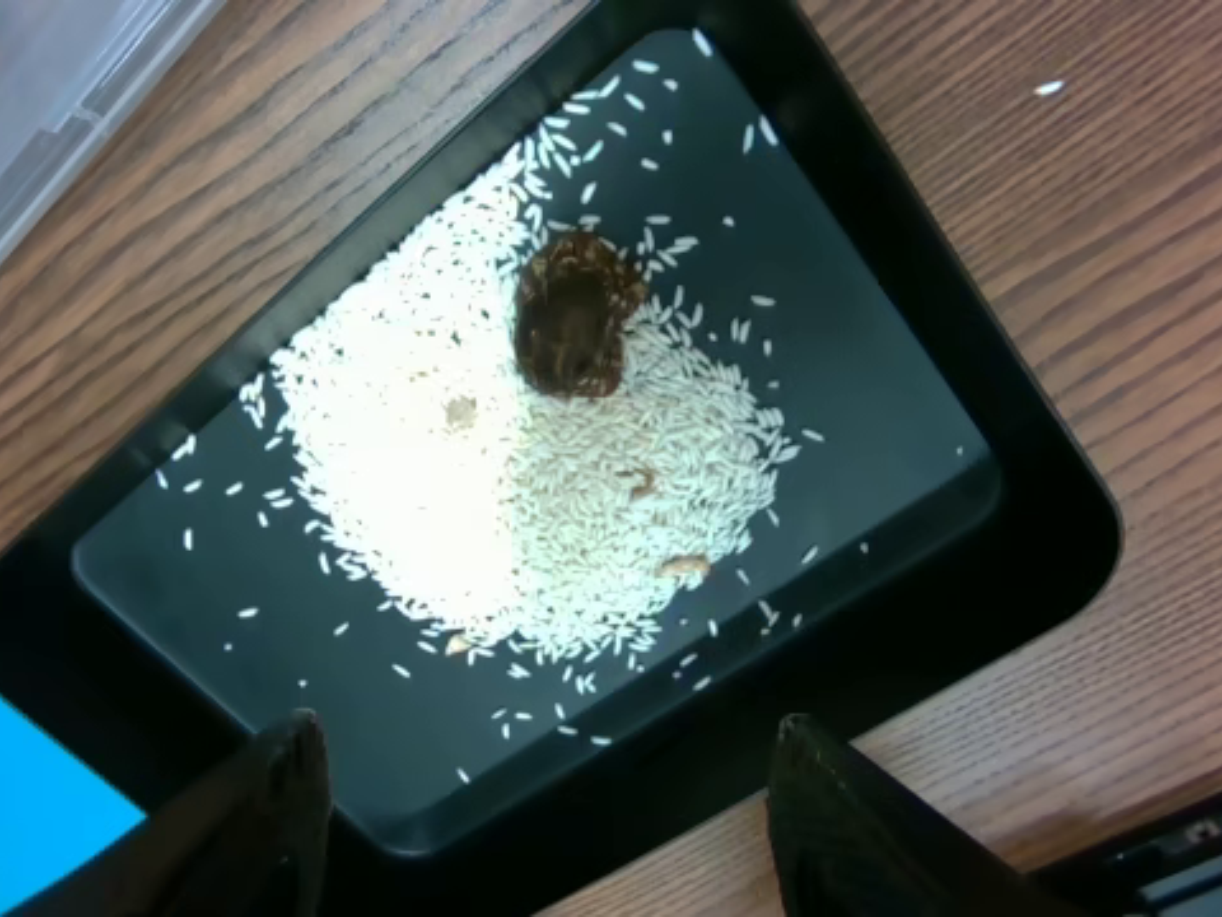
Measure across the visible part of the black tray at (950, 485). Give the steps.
Real size ≈ 19.5 cm
Edge pixels: (330, 250), (694, 824)
Size in the image = √((694 - 330)² + (824 - 250)²) = 680 px
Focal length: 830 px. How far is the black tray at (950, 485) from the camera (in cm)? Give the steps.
Depth = focal length × real size / size in the image = 830 × 19.5 / 680 = 23.8 cm
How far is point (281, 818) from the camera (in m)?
0.080
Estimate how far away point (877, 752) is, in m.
0.278
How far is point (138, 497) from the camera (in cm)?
25.2
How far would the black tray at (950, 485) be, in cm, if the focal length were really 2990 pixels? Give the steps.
Depth = focal length × real size / size in the image = 2990 × 19.5 / 680 = 85.7 cm
